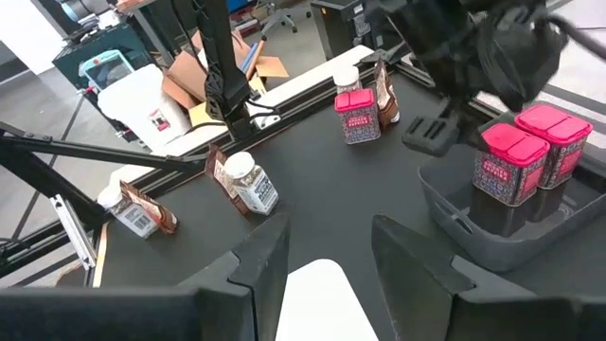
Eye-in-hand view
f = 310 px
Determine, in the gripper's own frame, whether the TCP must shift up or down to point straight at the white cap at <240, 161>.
down

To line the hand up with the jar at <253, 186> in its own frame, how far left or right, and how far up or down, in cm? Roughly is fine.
9 cm left / 13 cm down

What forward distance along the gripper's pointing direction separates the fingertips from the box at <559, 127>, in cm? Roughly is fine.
25 cm

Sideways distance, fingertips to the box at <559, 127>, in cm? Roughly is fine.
28 cm right

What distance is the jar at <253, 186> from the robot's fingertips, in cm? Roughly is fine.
37 cm

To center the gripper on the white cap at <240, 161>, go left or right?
left

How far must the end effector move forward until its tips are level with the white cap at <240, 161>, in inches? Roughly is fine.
13 in

